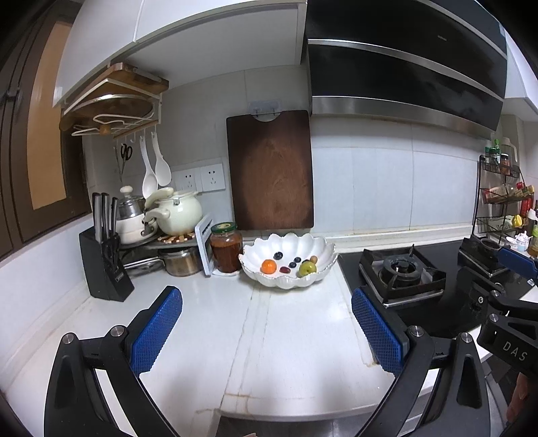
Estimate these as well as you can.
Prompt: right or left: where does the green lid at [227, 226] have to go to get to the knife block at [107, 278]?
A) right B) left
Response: B)

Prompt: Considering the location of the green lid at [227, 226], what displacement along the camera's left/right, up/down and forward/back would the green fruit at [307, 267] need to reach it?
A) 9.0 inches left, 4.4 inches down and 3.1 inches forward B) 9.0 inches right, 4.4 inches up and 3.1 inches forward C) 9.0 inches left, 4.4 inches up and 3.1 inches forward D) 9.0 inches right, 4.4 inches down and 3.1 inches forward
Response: C)

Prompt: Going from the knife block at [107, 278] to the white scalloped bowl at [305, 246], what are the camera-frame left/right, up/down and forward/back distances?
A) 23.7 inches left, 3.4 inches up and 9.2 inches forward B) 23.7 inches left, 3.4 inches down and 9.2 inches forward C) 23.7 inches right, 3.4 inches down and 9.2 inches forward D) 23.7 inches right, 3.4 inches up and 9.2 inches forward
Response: D)

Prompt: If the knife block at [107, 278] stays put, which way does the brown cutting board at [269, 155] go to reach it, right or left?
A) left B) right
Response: A)

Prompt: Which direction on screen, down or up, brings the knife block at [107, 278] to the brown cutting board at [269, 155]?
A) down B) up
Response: B)

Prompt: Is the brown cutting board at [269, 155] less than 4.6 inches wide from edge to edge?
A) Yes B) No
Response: B)

